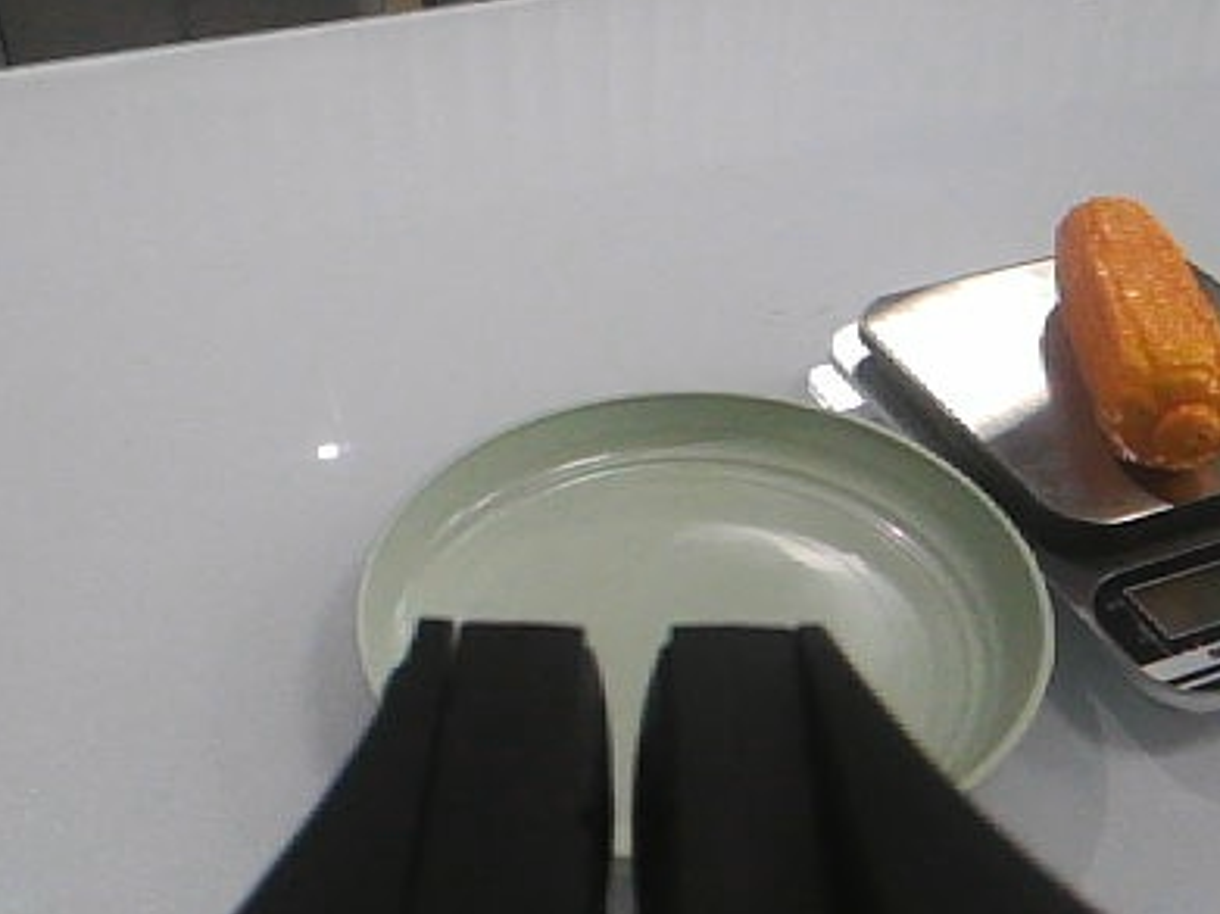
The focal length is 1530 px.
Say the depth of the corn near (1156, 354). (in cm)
45.3 centimeters.

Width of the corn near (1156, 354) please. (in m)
0.044 meters.

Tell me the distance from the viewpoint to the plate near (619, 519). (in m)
0.499 meters.

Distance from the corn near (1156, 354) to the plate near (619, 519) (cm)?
17.3 centimeters.

